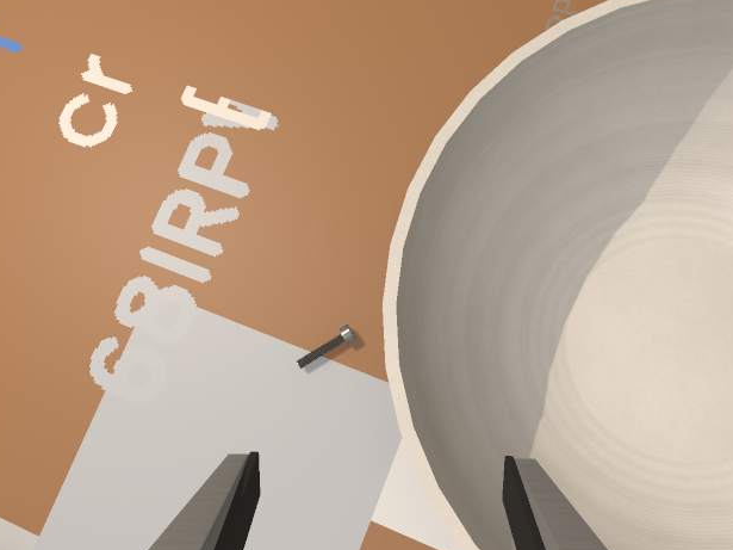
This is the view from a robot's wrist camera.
the surface at x=386, y=328 vs the bolt at pixel x=328, y=346 farther: the bolt at pixel x=328, y=346
camera-to-bowl at pixel x=588, y=284 distance: 21 centimetres
camera depth of the surface at x=672, y=426: 20 centimetres
viewer distance to the surface at x=43, y=184: 24 centimetres
viewer distance to the surface at x=452, y=374: 19 centimetres
depth reading for the surface at x=192, y=44: 25 centimetres
